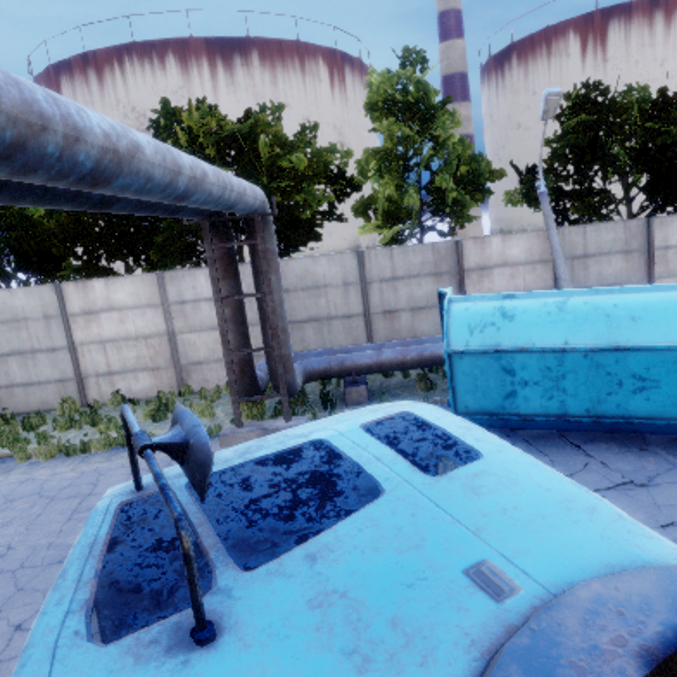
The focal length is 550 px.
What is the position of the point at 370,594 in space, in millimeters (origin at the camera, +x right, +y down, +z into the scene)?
(111, 849, 1815)

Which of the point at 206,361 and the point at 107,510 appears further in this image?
the point at 206,361

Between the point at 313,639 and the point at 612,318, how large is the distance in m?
8.76

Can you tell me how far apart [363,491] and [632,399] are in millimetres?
7184

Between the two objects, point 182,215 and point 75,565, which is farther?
point 182,215

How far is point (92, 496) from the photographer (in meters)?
10.8

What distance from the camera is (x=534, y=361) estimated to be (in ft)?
30.9

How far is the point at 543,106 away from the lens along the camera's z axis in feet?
48.3

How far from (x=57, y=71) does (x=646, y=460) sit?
90.9 m

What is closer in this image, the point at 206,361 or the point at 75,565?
the point at 75,565

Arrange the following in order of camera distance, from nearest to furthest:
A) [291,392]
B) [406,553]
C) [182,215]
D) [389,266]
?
[406,553]
[182,215]
[291,392]
[389,266]

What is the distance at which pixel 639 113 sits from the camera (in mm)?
17852

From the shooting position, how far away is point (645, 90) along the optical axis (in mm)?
20553

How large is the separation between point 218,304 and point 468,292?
322 inches

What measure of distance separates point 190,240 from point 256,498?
17.3 meters

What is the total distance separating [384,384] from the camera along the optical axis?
15.5 m

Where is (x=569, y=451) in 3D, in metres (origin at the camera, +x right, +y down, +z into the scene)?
(4.16, 2.04, 9.56)

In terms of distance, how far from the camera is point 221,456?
278 centimetres

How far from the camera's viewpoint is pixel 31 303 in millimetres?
16778

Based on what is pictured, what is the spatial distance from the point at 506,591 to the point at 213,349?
15.7 metres

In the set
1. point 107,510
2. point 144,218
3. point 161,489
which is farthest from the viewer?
point 144,218

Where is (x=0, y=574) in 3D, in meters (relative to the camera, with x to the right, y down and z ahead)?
(-4.86, 3.43, 8.47)

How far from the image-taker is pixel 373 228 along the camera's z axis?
21.5 meters
